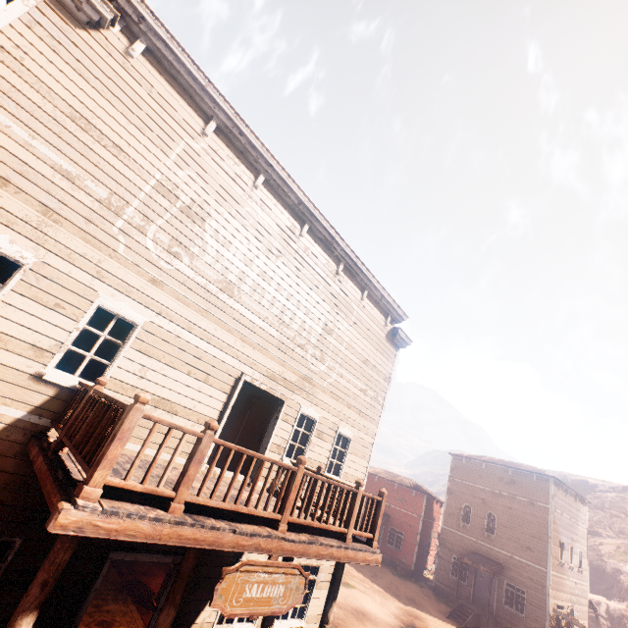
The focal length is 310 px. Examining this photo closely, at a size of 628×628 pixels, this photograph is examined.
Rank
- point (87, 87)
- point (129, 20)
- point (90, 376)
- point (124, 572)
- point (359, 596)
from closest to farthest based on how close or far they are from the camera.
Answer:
point (87, 87)
point (129, 20)
point (124, 572)
point (90, 376)
point (359, 596)

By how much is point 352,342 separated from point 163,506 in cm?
851

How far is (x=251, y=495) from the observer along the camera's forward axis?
457 cm

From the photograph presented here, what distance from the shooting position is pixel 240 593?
13.8ft

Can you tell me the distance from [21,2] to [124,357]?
6361 mm

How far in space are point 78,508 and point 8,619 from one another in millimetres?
4296

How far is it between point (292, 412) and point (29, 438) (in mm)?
5848

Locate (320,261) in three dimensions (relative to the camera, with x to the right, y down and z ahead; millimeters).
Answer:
(213, -1755, 10500)

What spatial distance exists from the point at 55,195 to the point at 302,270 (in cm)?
609

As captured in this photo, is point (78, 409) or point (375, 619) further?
point (375, 619)

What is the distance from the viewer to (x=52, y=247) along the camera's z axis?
18.1 ft

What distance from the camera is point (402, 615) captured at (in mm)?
18625

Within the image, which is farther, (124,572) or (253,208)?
(124,572)

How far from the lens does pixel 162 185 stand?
22.7ft

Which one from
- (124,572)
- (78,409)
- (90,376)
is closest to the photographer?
(78,409)

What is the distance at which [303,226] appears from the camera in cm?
998

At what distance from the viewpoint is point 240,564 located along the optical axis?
165 inches

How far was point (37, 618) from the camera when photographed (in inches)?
203

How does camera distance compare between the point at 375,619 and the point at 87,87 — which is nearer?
the point at 87,87

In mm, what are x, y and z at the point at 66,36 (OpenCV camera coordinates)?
(-4586, -5131, 5812)

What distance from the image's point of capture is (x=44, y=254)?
5.43 metres

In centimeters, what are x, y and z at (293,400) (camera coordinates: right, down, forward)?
(-60, 259, 935)

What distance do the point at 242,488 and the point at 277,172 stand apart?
7.91 meters
